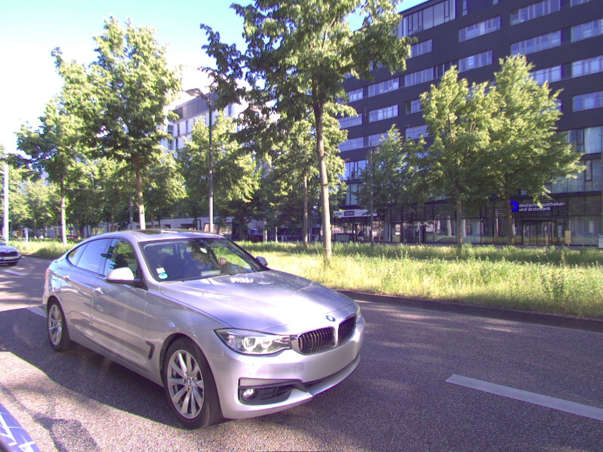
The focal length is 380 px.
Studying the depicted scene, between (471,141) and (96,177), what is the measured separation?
39.6m

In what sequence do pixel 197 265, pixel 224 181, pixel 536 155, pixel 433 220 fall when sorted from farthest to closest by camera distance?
1. pixel 433 220
2. pixel 224 181
3. pixel 536 155
4. pixel 197 265

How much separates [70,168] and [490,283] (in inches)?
919

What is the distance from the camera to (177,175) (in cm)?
3828

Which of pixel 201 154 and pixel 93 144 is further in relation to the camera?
pixel 201 154

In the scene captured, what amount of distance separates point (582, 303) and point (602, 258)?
427 inches

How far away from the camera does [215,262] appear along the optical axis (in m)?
4.42

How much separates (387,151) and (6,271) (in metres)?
27.2

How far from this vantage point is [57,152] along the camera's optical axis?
24.2 metres

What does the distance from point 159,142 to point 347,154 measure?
1542 inches

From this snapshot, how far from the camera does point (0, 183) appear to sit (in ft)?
114

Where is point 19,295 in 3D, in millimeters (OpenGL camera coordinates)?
(-6895, -1655, -9059)

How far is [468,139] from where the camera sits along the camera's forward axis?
17.5 meters

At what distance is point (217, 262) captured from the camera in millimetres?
4418

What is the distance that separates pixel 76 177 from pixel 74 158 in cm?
160

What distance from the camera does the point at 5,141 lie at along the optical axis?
1441 inches

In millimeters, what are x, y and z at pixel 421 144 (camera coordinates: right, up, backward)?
(5884, 3931, -18634)

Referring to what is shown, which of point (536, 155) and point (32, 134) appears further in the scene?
point (536, 155)

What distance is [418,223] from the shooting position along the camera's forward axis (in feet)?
167

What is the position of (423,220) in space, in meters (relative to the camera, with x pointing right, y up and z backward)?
(14.61, 0.68, -45.56)

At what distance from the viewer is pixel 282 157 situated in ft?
81.7

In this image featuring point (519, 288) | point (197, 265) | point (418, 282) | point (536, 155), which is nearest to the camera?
point (197, 265)
